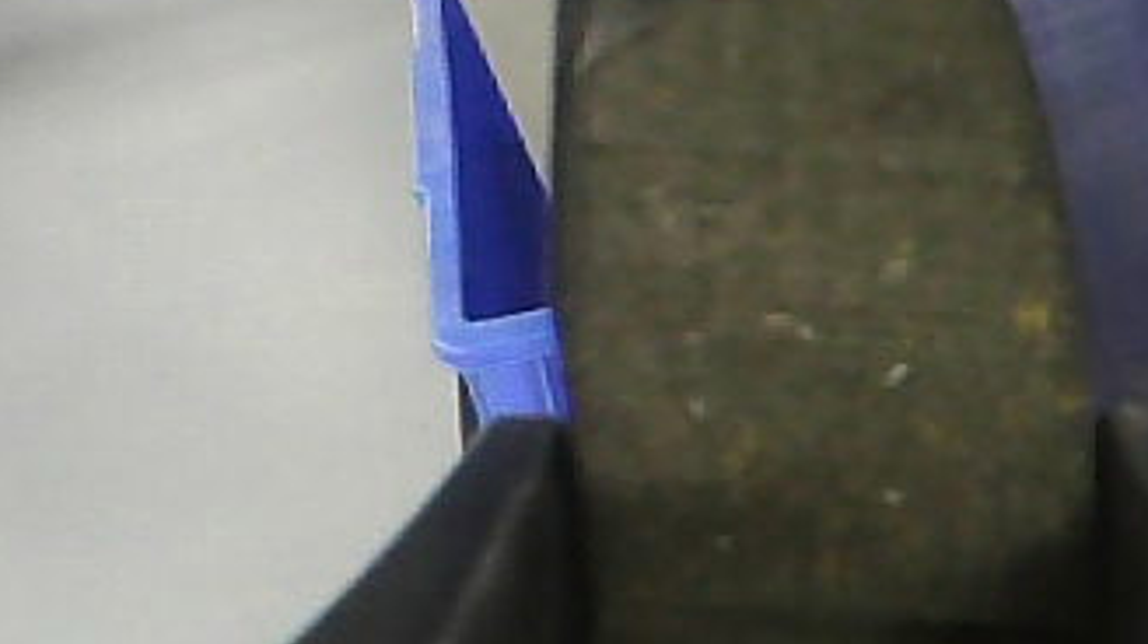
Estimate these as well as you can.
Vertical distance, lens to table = 12in
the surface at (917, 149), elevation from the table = 9in
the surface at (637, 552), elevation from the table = 8in
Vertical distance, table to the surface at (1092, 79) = 0in
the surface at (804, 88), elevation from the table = 9in
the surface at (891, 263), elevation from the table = 9in
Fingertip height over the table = 8in
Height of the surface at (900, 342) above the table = 9in
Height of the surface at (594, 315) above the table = 9in
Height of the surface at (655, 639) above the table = 8in
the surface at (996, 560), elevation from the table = 8in
